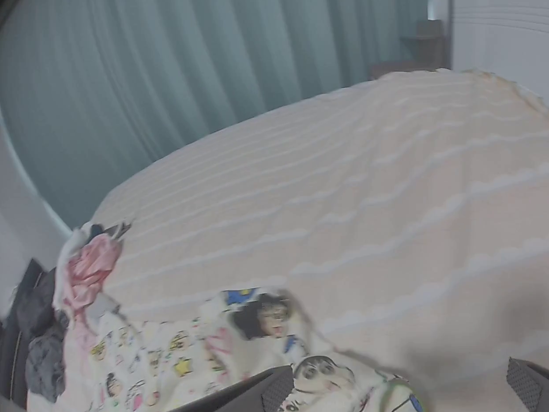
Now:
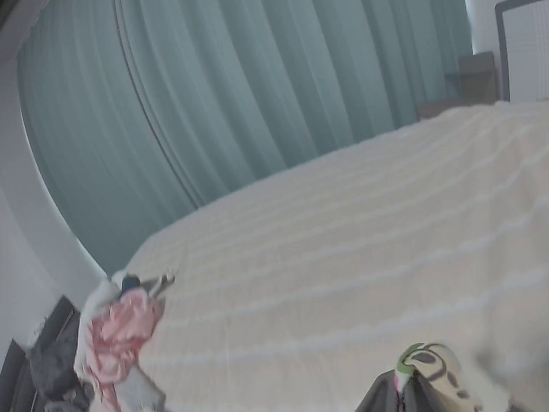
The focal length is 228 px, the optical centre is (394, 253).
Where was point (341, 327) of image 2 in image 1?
[226, 247]
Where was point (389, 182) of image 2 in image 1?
[299, 142]
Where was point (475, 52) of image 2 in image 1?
[430, 17]
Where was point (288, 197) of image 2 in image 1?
[225, 152]
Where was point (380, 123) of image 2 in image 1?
[329, 82]
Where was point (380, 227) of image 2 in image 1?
[275, 179]
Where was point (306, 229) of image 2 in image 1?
[228, 180]
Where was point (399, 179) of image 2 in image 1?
[306, 140]
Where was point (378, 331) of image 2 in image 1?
[245, 248]
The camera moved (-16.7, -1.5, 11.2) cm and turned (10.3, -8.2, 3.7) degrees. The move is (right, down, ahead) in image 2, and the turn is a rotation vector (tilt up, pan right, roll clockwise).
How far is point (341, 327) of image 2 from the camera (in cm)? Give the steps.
Match in image 1: (226, 247)
Lens distortion: too large to triangulate
Depth ≈ 24.4 cm
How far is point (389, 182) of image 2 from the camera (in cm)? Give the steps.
Match in image 1: (299, 142)
Lens distortion: too large to triangulate
Depth ≈ 48.3 cm
